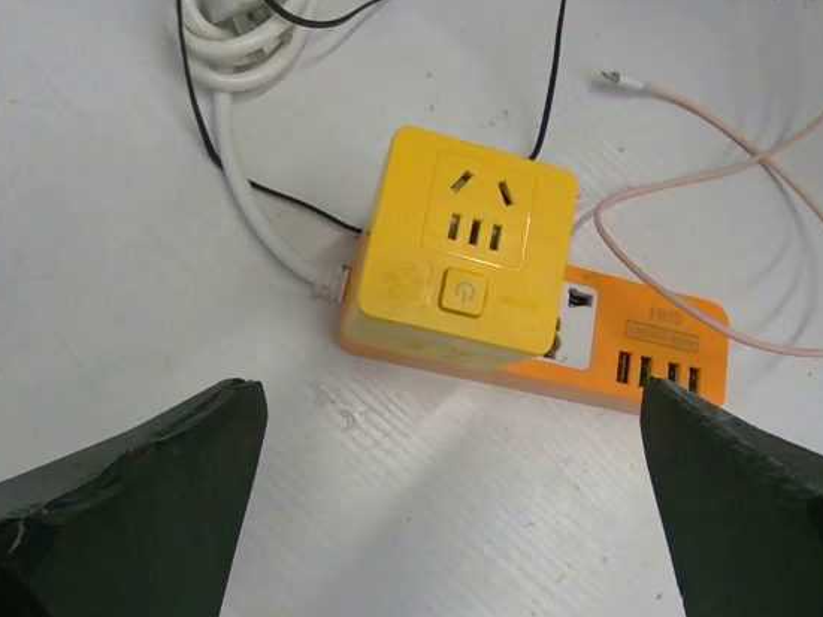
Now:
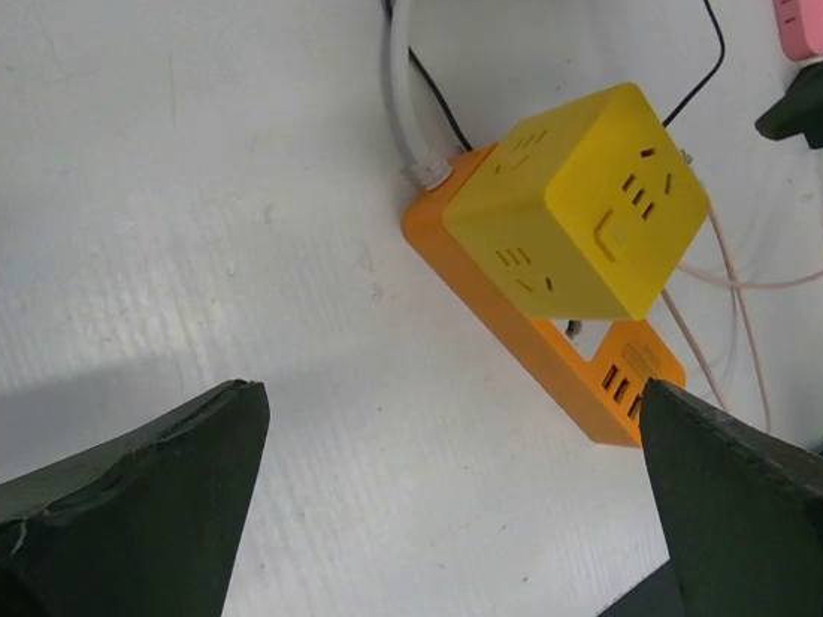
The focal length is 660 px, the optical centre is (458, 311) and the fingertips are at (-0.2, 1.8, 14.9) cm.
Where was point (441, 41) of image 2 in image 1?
[287, 152]
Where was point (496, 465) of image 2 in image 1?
[562, 505]
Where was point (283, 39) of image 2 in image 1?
[140, 261]
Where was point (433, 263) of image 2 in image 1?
[385, 360]
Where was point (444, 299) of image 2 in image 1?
[419, 382]
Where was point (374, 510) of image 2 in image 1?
[451, 610]
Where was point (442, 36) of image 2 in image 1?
[286, 147]
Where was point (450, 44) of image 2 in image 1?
[297, 149]
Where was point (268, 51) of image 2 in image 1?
[132, 280]
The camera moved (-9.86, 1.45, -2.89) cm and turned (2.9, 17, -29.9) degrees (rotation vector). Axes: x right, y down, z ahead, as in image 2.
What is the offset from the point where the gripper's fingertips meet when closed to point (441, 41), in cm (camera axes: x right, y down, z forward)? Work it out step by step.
Match in image 1: (287, 152)
Lens distortion: small
Corrected for the turn = (287, 152) rotated by (-2.9, -17, 29.9) degrees = (178, 48)
Disparity in x = 178 − 441 = -263 px
Pixels from centre = 178 − 458 = -280 px
Depth = (focal length × move right − pixels from centre × move ahead) ÷ disparity = (660 × (-9.86) − (-280) × (-2.89)) ÷ (-263) = (-6507.6 − 809.2) ÷ (-263) = -7316.8 ÷ (-263) = 27.8 cm
Right of the camera = (x − centre x) × depth ÷ focal length = (441 − 458) × 27.8 ÷ 660 = -0.7 cm
Down from the camera = (y − centre y) × depth ÷ focal length = (41 − 311) × 27.8 ÷ 660 = -11.4 cm
From the fingertips = (right, down, depth) − fingertips = (-0.7, -11.4, 27.8) − (-0.2, 1.8, 14.9) = (-0.5, -13.2, 12.9) cm
Would closing now pinch that exact spot? no
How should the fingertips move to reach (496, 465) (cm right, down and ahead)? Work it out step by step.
Match in image 1: (562, 505)
Lens distortion: small
Corrected for the turn = (562, 505) rotated by (-2.9, -17, 29.9) degrees = (249, 521)
Disparity in x = 249 − 496 = -247 px
Pixels from centre = 249 − 458 = -209 px
Depth = (focal length × move right − pixels from centre × move ahead) ÷ disparity = (660 × (-9.86) − (-209) × (-2.89)) ÷ (-247) = (-6507.6 − 604.01) ÷ (-247) = -7111.61 ÷ (-247) = 28.8 cm
Right of the camera = (x − centre x) × depth ÷ focal length = (496 − 458) × 28.8 ÷ 660 = 1.7 cm
Down from the camera = (y − centre y) × depth ÷ focal length = (465 − 311) × 28.8 ÷ 660 = 6.7 cm
From the fingertips = (right, down, depth) − fingertips = (1.7, 6.7, 28.8) − (-0.2, 1.8, 14.9) = (1.9, 4.9, 13.9) cm
Would closing now pinch that exact spot? no
